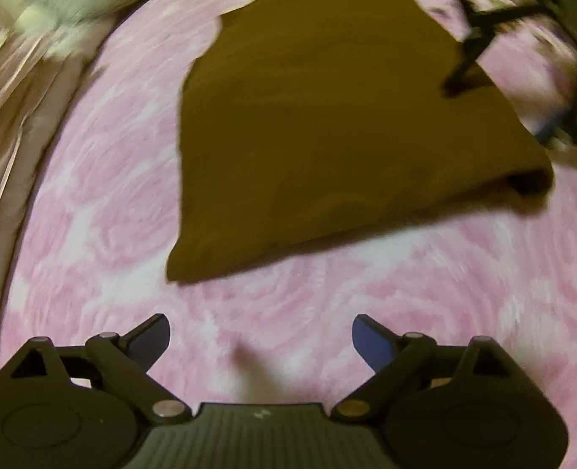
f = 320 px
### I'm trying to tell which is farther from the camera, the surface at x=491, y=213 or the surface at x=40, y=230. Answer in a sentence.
The surface at x=40, y=230 is the farther one.

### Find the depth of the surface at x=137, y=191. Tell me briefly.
Depth: 28.7 cm.

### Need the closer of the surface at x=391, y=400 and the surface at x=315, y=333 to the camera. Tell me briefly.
The surface at x=391, y=400, I think.

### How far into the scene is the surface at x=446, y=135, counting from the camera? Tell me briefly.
Looks like 19.6 cm.

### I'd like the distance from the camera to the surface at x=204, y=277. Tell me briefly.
Maybe 21.6 cm.

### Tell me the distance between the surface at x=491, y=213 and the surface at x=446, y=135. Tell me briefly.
Somewhere around 6.4 cm.

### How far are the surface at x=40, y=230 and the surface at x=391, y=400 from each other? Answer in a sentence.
The distance is about 45.7 cm.

